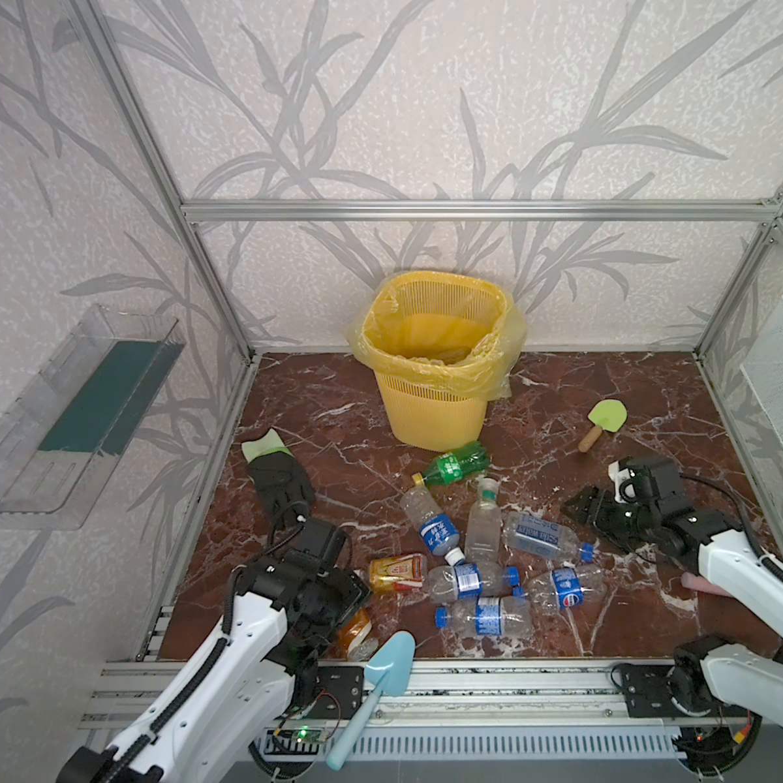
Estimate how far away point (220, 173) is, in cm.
93.4
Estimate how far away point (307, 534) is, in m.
0.67
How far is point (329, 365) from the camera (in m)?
1.21
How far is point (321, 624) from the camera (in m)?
0.70
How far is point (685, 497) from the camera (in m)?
0.67
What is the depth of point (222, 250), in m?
1.05
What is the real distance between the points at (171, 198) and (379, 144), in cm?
41.6
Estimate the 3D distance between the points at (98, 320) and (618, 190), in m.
0.97
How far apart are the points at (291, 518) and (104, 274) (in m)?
0.53
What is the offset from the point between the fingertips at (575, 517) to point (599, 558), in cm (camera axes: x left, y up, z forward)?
-5.3, -8.5, 3.6
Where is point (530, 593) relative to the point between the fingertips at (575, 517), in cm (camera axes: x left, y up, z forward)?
8.5, -12.4, -2.6
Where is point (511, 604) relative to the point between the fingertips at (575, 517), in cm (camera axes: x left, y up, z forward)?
11.9, -14.0, -3.3
